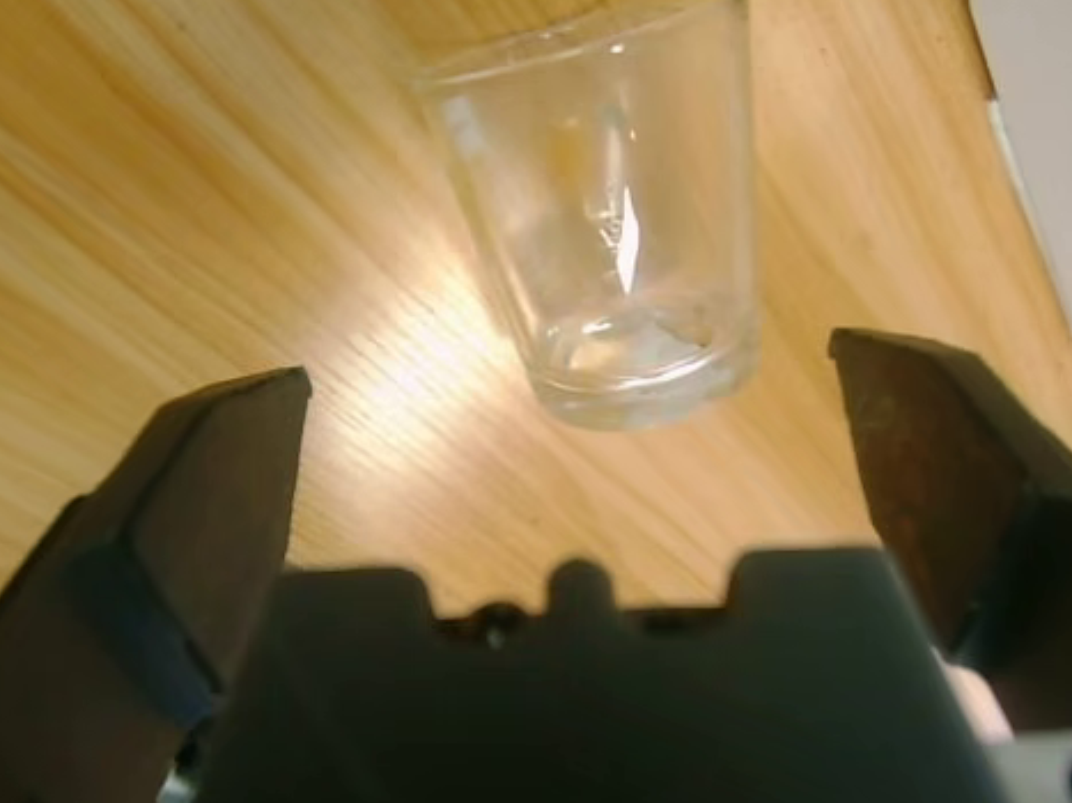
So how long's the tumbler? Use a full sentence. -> In real life, the tumbler is about 12.8cm long.
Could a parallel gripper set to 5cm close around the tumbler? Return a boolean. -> false
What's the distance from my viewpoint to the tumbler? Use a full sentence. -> The tumbler sits 20.1cm from the camera.
